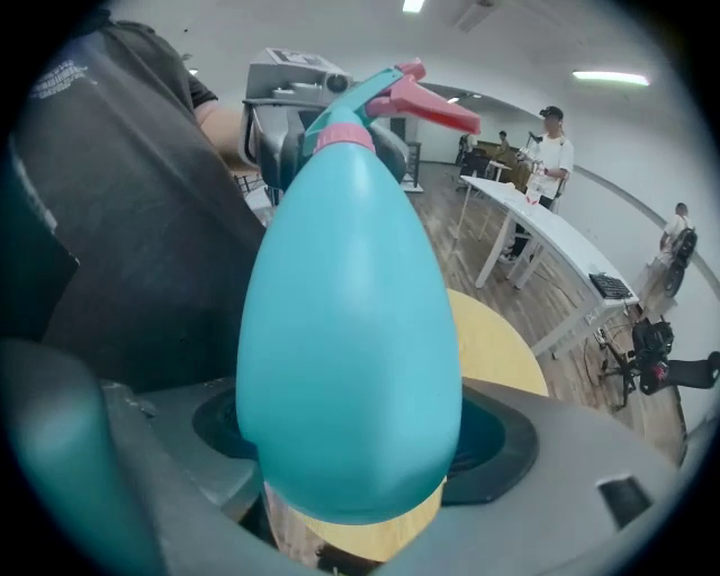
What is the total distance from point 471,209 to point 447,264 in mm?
2201

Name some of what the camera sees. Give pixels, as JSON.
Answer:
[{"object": "teal spray bottle", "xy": [350, 339]}]

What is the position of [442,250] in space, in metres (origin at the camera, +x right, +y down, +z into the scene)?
(1.098, -0.491, 2.039)

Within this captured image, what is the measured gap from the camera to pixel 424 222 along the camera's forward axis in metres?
2.606

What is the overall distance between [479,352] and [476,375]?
2.47 inches

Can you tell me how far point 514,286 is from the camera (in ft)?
4.975

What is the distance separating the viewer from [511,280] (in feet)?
5.148

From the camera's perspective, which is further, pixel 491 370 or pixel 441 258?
pixel 441 258

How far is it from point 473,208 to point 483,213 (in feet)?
0.802

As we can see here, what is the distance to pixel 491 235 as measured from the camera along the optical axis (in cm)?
224.1

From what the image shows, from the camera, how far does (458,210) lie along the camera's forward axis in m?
2.910

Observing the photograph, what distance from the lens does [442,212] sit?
2.885 m

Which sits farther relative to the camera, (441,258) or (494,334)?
(441,258)

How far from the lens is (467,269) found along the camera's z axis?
1.756 m

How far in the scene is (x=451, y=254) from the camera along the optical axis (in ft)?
6.443

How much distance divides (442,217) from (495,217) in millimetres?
1251

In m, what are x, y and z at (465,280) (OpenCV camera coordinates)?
(1.148, -0.081, 1.642)
